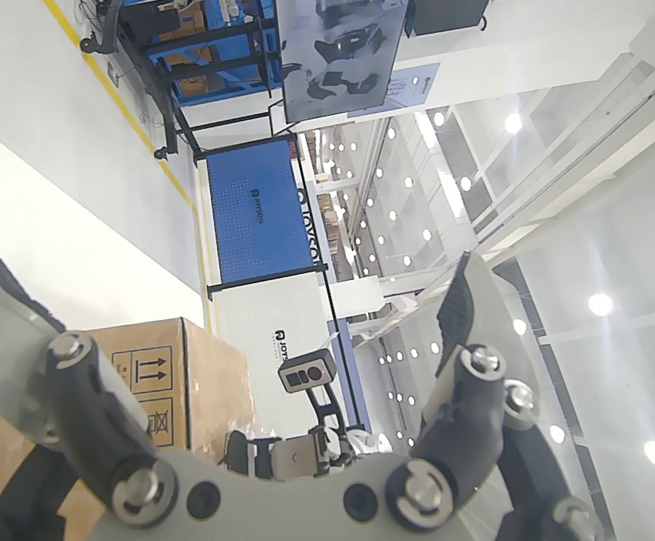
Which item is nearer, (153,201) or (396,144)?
(153,201)

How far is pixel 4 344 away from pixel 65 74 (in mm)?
1988

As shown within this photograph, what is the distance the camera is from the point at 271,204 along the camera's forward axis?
11.609ft

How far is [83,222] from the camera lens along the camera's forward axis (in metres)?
0.429

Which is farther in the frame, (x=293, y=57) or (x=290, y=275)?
(x=290, y=275)

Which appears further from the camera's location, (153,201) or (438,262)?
(438,262)

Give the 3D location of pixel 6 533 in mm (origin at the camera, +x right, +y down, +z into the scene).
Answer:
(-56, 47, 58)

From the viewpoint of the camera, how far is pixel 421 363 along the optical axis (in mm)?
7648

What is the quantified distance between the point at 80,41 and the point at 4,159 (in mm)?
1915

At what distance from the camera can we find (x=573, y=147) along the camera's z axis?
14.528 feet

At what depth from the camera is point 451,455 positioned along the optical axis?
0.227 feet

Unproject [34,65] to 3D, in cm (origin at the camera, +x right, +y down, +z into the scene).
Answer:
(-114.9, -80.3, 123.0)

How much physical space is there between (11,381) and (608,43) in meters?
4.807

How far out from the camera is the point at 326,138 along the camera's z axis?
240.99 inches

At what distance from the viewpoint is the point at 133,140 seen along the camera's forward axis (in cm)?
212.5

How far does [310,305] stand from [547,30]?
124.27 inches

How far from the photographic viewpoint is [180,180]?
118.55 inches

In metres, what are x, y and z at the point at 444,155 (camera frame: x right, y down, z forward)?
(1.844, -1.817, 5.889)

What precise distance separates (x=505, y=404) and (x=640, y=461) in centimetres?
635.7

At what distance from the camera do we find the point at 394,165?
6.580 metres

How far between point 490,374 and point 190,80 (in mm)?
3319

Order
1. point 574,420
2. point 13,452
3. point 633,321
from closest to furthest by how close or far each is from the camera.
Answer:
point 13,452, point 633,321, point 574,420

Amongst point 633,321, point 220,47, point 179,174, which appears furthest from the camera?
point 633,321
